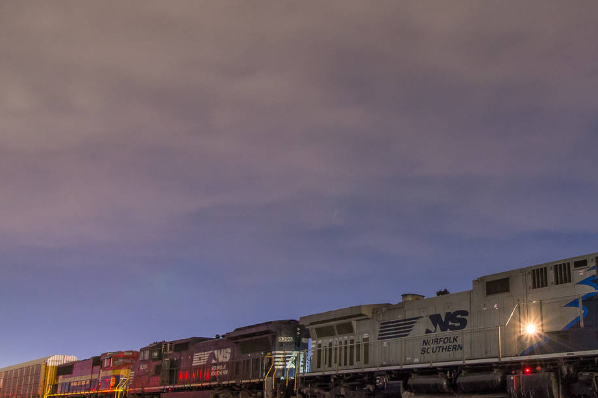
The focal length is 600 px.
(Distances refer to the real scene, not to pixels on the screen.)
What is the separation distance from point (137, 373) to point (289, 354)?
14978mm

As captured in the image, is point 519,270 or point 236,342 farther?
point 236,342

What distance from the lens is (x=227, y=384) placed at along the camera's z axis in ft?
94.4

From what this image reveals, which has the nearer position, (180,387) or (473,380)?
(473,380)

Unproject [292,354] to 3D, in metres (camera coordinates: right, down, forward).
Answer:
(-0.23, 6.84, 26.01)

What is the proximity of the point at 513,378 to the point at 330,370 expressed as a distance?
8888mm

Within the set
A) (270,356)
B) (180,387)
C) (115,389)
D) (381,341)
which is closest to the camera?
(381,341)

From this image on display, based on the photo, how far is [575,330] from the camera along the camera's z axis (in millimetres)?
14559

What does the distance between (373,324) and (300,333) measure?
521cm

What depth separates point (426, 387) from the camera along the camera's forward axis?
60.2 ft

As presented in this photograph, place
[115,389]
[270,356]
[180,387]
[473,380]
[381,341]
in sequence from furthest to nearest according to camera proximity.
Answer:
[115,389] → [180,387] → [270,356] → [381,341] → [473,380]

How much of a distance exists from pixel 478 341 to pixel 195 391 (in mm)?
18126

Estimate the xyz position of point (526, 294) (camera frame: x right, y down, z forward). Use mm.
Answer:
(6645, 2829, 16526)

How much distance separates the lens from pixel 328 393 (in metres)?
22.8

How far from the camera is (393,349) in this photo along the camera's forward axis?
20.4 m

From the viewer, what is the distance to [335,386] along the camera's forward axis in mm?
22581

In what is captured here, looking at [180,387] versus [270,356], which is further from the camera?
[180,387]

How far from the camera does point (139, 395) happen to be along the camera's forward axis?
36482mm

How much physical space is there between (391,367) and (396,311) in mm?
2210

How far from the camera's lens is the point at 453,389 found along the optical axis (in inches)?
682

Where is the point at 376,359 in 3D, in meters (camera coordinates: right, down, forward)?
(2.78, 5.85, 21.01)

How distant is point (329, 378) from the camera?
22930 mm

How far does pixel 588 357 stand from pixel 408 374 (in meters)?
6.99
